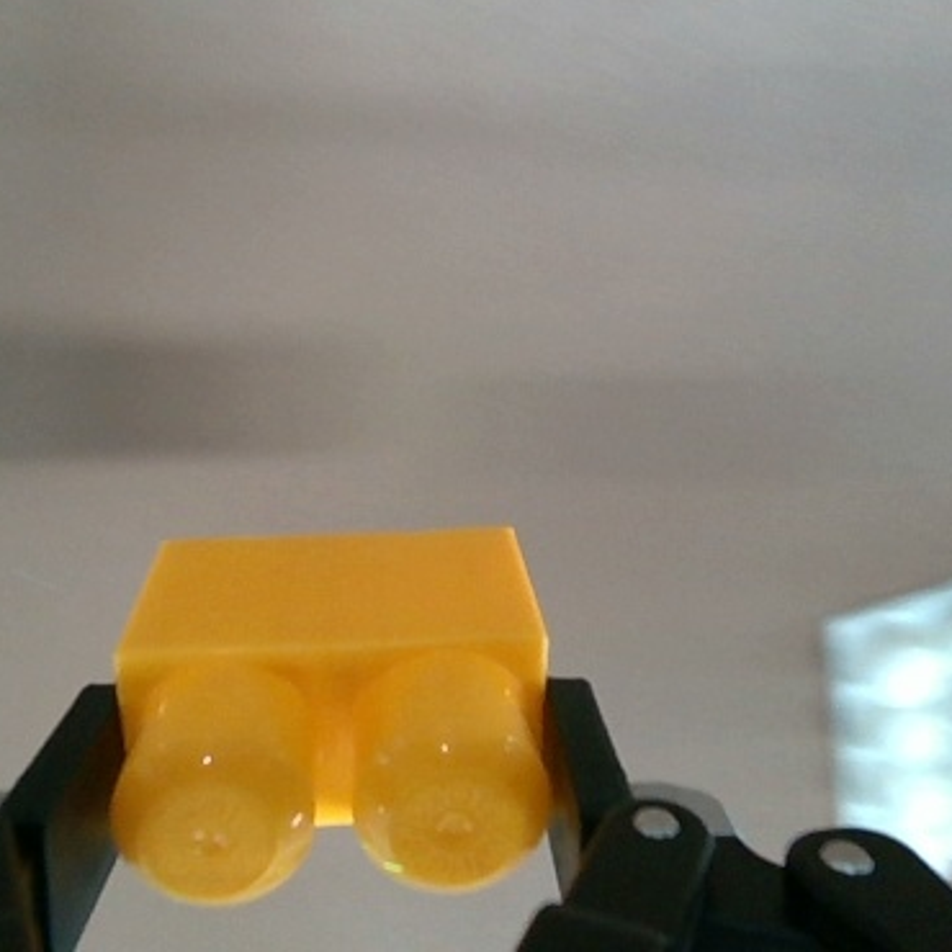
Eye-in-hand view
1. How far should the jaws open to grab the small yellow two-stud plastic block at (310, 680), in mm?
61 mm
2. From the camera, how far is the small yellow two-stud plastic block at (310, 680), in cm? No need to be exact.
14 cm
